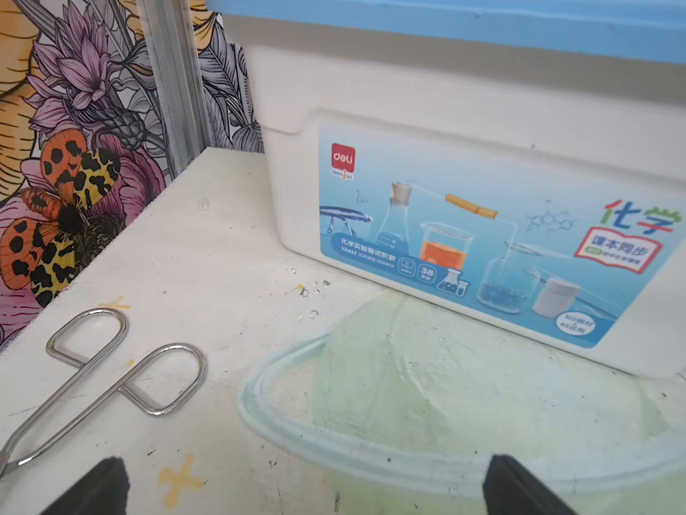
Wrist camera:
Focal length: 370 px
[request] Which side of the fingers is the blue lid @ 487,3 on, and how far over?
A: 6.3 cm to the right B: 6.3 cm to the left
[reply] A
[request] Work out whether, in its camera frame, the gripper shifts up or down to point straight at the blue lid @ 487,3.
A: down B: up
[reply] B
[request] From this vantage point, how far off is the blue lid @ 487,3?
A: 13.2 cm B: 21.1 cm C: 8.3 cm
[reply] A
